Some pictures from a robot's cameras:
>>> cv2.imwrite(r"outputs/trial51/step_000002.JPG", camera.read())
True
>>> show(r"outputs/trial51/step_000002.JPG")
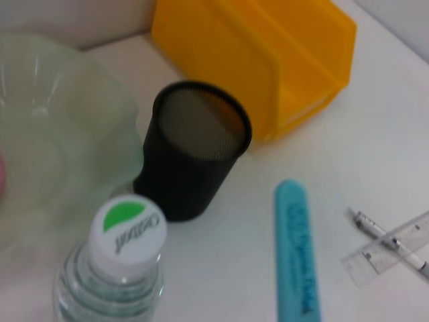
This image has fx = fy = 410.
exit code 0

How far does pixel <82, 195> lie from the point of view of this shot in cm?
about 36.6 centimetres
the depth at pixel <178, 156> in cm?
about 30.8 centimetres
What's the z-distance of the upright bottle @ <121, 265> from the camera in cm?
about 16.7 centimetres
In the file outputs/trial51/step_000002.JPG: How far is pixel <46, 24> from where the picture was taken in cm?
about 40.9 centimetres
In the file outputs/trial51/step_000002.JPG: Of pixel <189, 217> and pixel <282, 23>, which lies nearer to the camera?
pixel <189, 217>
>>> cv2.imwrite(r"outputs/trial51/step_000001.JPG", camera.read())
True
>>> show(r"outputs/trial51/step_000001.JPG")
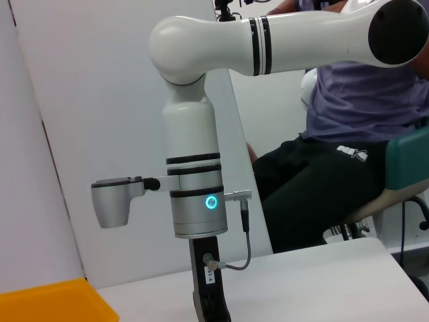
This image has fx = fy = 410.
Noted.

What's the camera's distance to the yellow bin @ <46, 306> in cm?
about 54.1 centimetres
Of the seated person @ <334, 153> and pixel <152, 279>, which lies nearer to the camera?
pixel <152, 279>
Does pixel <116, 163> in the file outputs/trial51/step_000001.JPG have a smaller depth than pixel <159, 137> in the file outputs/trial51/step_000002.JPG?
no
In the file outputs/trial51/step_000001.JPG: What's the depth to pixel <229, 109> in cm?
about 80.1 centimetres
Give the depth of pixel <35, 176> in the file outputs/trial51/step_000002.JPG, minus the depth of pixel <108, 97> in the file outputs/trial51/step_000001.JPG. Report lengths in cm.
-46.5 centimetres
